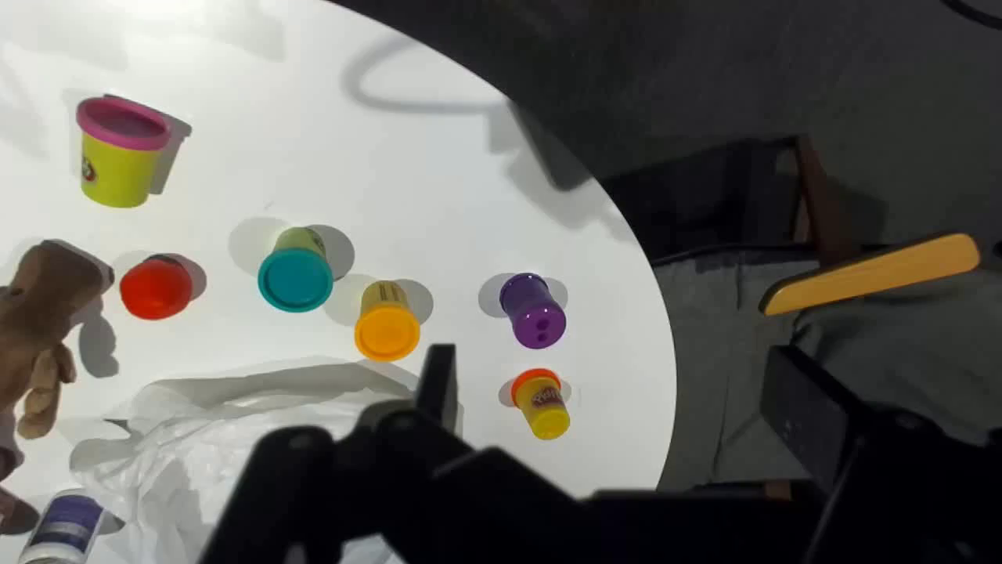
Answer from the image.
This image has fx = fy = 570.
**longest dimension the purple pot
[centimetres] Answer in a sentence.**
In the real world, the longest dimension of the purple pot is about 7.1 cm.

